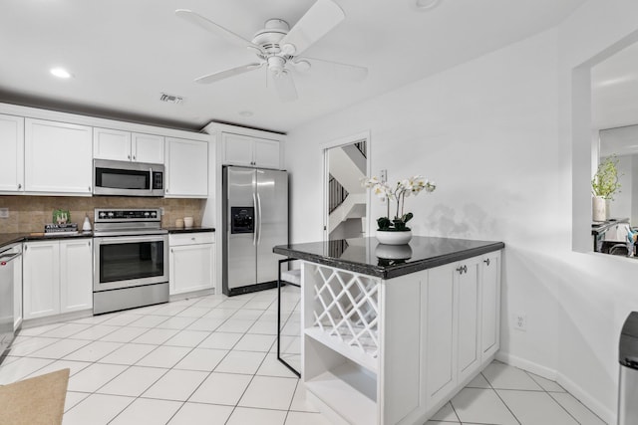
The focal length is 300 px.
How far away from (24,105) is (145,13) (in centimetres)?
263

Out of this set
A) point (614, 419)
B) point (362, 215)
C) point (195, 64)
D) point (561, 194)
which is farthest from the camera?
point (362, 215)

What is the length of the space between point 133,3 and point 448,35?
6.82ft

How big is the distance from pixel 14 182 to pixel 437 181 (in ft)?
13.8

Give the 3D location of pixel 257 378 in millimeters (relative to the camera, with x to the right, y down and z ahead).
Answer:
(-430, 1169, 2074)

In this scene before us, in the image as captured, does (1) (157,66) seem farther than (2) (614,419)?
Yes

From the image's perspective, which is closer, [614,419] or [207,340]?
[614,419]

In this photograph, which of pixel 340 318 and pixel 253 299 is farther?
pixel 253 299

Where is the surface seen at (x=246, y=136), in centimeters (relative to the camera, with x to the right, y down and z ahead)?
(-106, -111, 434)

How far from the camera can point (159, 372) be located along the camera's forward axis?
2143 millimetres

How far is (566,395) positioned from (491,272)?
839mm

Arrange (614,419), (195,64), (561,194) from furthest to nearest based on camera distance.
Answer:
(195,64), (561,194), (614,419)

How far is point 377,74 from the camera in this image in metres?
2.74

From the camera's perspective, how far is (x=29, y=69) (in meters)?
2.59

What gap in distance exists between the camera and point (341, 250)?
1.82m

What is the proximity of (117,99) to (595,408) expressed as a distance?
4794mm

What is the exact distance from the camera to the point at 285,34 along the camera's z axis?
1962 mm

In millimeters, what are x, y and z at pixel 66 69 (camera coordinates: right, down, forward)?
(-2213, -1257, 2588)

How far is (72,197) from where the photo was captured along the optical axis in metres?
3.60

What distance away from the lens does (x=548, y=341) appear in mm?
2072

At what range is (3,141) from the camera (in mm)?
2961

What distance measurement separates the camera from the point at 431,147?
277cm

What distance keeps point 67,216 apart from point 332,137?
3384mm
